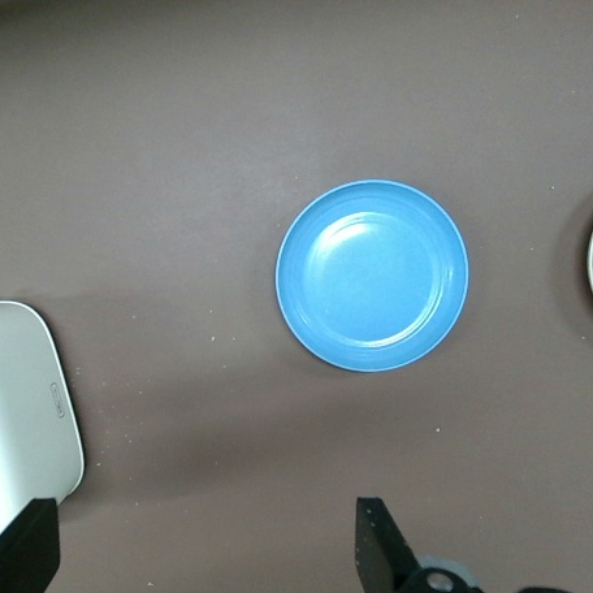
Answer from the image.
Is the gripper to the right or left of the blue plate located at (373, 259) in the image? left
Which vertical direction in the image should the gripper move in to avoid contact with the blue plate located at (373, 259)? down
